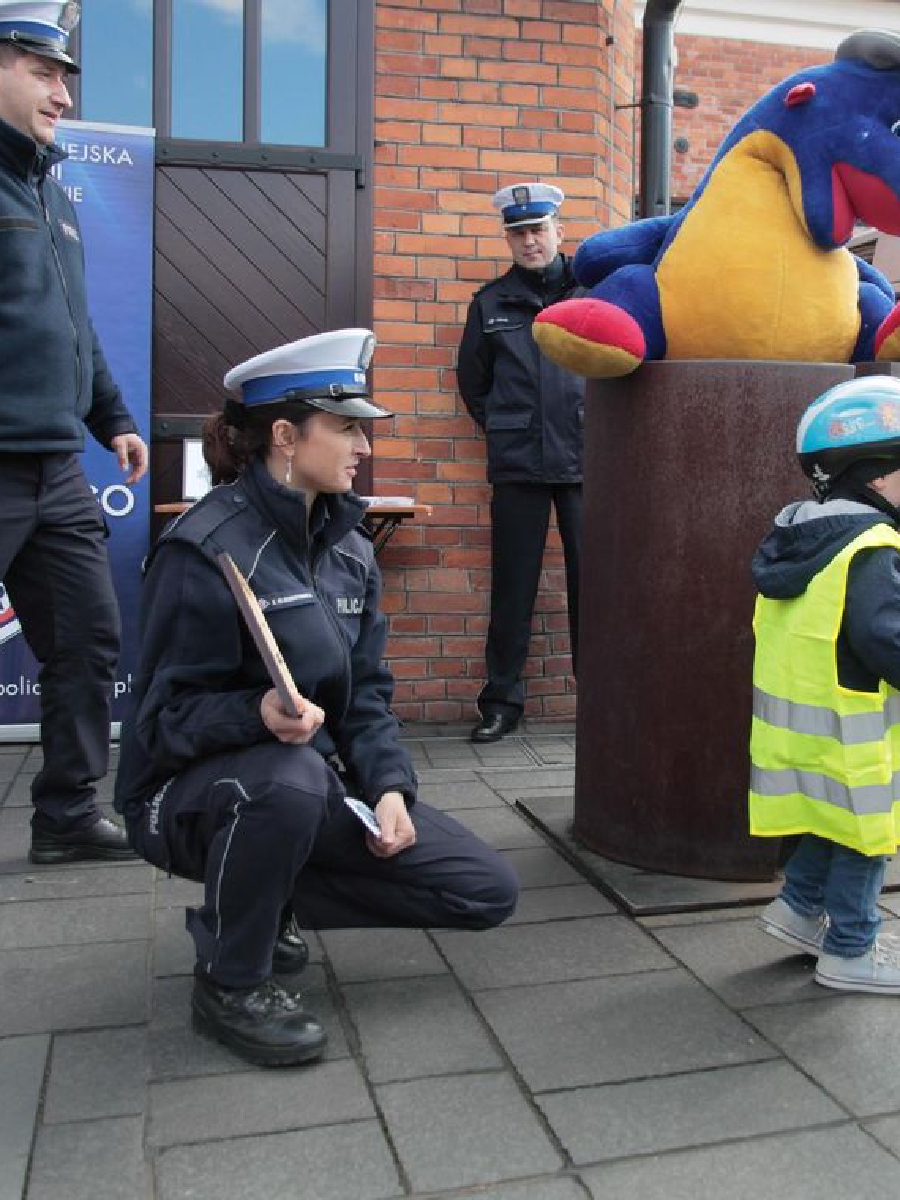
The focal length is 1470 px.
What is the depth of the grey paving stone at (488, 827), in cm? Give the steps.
Edges: (444, 811), (545, 846)
Real size ≈ 33.5 cm
Size in the image = √((545 − 444)² + (846 − 811)²) = 107 px
Distance = focal length × real size ÷ size in the image = 1470 × 33.5 ÷ 107 = 460.2 cm
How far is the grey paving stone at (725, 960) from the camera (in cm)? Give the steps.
Edges: (651, 928), (818, 991)
Real size ≈ 41.8 cm
Size in the image = √((818 − 651)² + (991 − 928)²) = 178 px
Distance = focal length × real size ÷ size in the image = 1470 × 41.8 ÷ 178 = 345.2 cm
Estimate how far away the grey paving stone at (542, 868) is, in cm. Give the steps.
Edges: (501, 850), (585, 883)
Real size ≈ 25.8 cm
Size in the image = √((585 − 501)² + (883 − 850)²) = 90 px
Distance = focal length × real size ÷ size in the image = 1470 × 25.8 ÷ 90 = 421.4 cm
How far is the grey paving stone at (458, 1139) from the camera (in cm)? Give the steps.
Edges: (392, 1145), (540, 1122)
Real size ≈ 26.5 cm
Size in the image = √((540 − 392)² + (1145 − 1122)²) = 150 px
Distance = focal length × real size ÷ size in the image = 1470 × 26.5 ÷ 150 = 259.7 cm
